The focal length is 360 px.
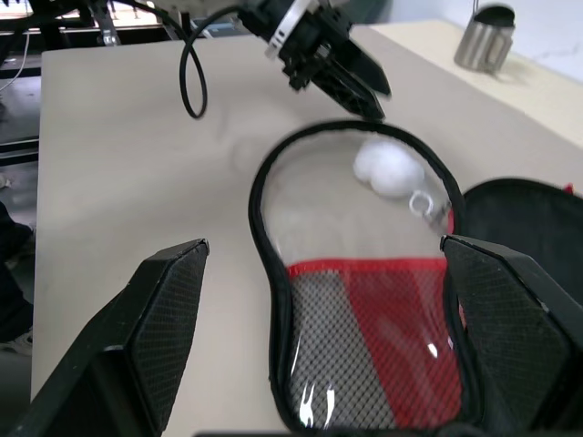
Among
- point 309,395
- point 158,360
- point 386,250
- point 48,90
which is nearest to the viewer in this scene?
point 158,360

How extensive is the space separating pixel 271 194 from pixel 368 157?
0.317ft

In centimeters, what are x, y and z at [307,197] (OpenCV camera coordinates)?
(1.8, -1.8, 33.1)

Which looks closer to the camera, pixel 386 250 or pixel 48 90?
pixel 386 250

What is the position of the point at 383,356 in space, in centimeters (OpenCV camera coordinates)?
(5.9, 8.6, 21.7)

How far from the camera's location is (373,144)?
333 millimetres

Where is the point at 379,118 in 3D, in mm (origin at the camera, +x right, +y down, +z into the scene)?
(86, -91, 332)

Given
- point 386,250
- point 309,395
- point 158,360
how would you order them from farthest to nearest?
point 386,250 > point 309,395 > point 158,360

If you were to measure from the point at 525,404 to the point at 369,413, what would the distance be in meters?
0.145

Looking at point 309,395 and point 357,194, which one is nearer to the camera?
point 309,395

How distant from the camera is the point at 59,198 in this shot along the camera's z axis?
0.318 meters

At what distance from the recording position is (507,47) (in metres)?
0.599

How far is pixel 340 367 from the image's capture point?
212 millimetres

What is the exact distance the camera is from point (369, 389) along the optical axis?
7.99 inches

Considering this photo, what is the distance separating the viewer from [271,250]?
0.885 ft

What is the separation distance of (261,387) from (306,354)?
3.4 centimetres

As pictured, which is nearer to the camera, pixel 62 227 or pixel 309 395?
pixel 309 395

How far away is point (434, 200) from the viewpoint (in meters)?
0.330

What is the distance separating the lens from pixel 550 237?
300mm

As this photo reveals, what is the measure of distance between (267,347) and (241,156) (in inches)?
7.99

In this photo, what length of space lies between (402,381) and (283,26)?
10.42 inches

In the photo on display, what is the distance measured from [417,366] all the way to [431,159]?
18.3 centimetres

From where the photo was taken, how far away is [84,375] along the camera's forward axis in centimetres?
5.5
